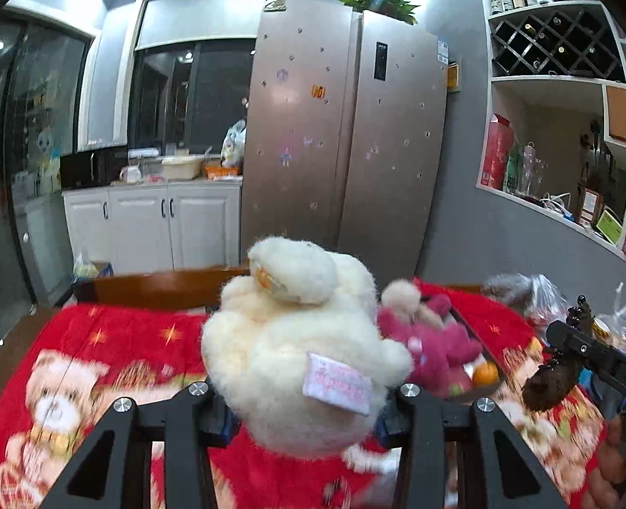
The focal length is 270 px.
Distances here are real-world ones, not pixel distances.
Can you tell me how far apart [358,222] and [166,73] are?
1.816 metres

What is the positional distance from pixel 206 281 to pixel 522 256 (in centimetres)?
100.4

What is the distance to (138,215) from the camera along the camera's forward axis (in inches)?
53.73

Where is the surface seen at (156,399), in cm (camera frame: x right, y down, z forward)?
(-17.7, 16.2, 22.7)

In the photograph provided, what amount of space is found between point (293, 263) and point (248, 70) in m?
2.007

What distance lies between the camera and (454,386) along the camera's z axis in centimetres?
25.7

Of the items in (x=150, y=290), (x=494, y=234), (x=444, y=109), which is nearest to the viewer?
(x=150, y=290)

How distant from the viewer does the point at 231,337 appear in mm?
82

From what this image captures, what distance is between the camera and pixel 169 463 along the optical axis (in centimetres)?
4.0

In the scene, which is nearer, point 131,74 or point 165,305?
point 165,305

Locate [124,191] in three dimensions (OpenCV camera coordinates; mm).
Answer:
(-1149, -401, 1286)

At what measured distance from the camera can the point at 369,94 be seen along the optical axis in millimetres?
960

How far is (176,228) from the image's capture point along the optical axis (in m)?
1.453

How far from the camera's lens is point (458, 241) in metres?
1.092

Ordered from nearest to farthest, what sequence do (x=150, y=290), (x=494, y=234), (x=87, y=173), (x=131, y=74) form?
(x=150, y=290) < (x=494, y=234) < (x=87, y=173) < (x=131, y=74)

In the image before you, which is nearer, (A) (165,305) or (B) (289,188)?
(A) (165,305)

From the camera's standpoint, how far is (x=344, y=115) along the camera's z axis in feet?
3.254

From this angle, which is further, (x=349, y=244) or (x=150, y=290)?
(x=349, y=244)

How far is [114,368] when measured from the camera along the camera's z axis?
0.245 metres

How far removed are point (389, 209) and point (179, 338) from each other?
107.3cm

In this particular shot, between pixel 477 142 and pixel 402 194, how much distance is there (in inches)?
17.65

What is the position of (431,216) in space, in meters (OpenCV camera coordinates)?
(0.624, -0.207, 1.284)

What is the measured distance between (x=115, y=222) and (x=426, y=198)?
5.990ft
